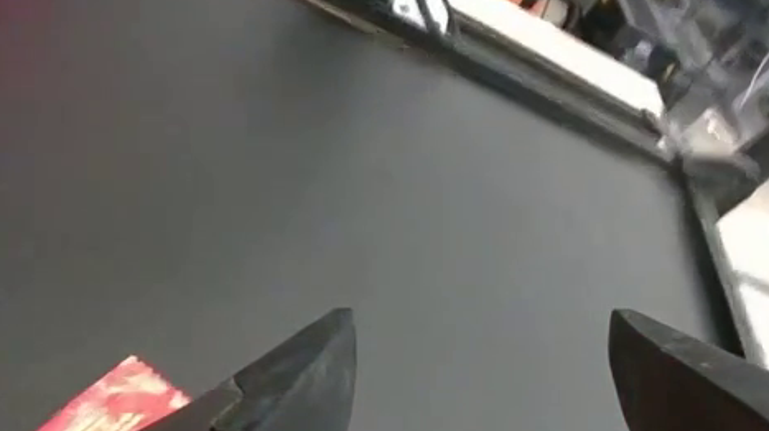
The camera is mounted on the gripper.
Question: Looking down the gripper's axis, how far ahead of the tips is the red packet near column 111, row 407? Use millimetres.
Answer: Something like 72mm.

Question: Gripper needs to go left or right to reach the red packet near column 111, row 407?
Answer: Should be left.

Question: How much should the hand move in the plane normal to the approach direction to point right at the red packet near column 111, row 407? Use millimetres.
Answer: Move 135mm left and 76mm down.

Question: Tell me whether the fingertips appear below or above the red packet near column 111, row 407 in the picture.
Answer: In the picture, the fingertips are above the red packet near column 111, row 407.

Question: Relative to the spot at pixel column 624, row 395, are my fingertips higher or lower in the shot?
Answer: The fingertips are higher in the shot.

